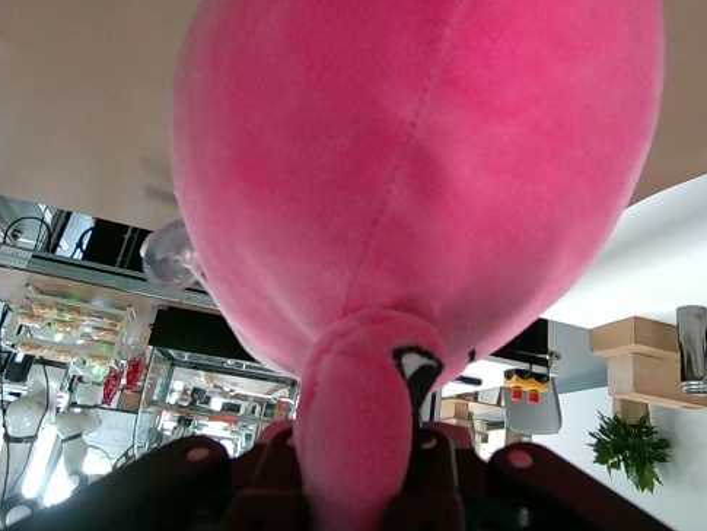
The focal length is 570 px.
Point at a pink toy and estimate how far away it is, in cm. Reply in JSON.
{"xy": [422, 75], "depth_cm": 12.3}
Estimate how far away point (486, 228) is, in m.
0.129
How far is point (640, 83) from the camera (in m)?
0.143
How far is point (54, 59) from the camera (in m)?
0.610
